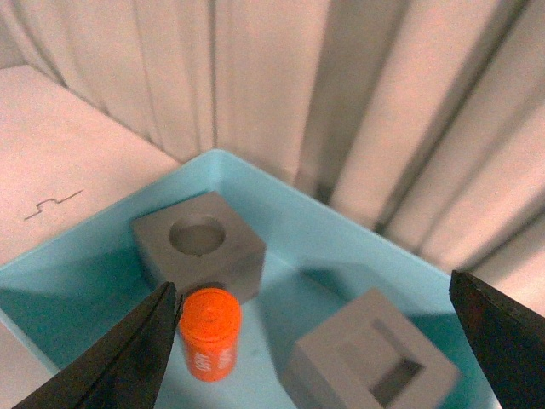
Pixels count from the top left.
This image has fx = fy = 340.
Hooking the blue box at [66, 290] and towing it rightward across the picture would take it which way, away from the centre or toward the centre?
Toward the centre
Going by the picture, should the blue box at [66, 290] be shifted left or right to make it less off-centre?
Right
To list the rectangular-recess gray cube at [368, 360] ahead of the round hollow when naming things across the image from one edge to the other, which edge, left or right, do you begin at?
Right
Suppose the image is a map with north at the top. Is the round hollow north of the rectangular-recess gray cube at [368, 360]?
Yes
A hand sweeping in sideways from the right side of the frame would come level with which one first, the rectangular-recess gray cube at [368, 360] or the round hollow?
The rectangular-recess gray cube
